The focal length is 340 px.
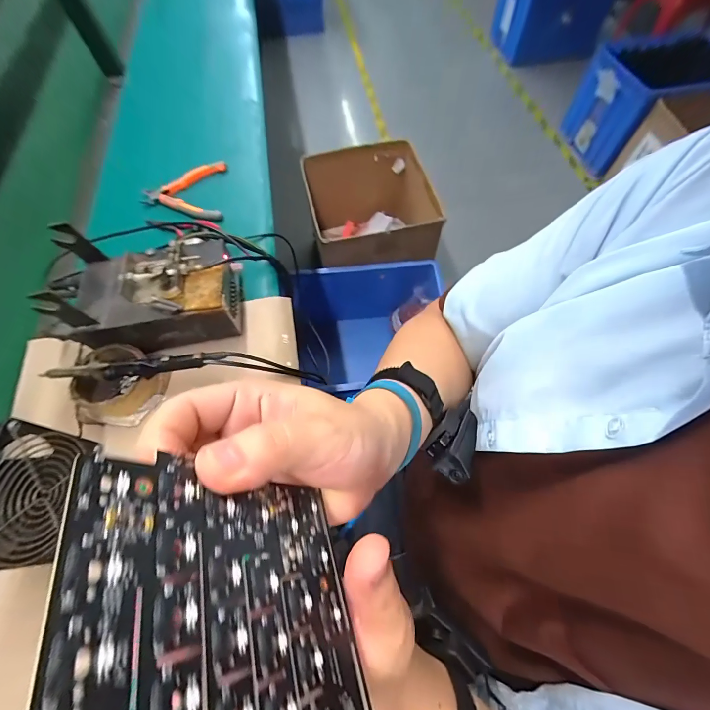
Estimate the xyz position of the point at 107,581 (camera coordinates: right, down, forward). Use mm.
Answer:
(-67, 61, 91)

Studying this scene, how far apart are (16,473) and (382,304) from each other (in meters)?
1.051

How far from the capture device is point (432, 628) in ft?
0.844

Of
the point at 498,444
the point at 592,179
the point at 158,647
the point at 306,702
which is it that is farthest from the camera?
the point at 592,179

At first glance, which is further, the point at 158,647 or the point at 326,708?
the point at 326,708

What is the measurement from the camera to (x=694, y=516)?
0.159 metres

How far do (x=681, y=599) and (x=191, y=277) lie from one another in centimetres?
47.4

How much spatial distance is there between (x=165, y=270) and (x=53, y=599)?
39.3cm

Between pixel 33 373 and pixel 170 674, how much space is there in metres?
0.507

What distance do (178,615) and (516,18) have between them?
6.657 feet

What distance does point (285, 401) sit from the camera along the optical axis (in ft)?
0.607

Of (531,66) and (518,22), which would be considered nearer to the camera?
(518,22)

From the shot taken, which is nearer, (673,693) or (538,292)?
(673,693)

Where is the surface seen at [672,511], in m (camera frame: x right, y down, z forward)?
(0.154, 0.076, 0.165)

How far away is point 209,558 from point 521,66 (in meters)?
2.269

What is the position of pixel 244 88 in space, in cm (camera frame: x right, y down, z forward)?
(-25.3, -61.0, 77.5)

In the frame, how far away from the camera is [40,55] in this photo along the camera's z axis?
746mm

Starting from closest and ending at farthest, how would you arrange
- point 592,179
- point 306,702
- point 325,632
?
point 306,702 < point 325,632 < point 592,179

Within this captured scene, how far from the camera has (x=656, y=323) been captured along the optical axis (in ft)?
0.600

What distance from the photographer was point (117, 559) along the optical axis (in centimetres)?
9.6

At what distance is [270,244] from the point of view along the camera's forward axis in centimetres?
55.3

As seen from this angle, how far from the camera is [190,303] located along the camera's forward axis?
393 millimetres

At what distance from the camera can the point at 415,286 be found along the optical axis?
114.8 centimetres
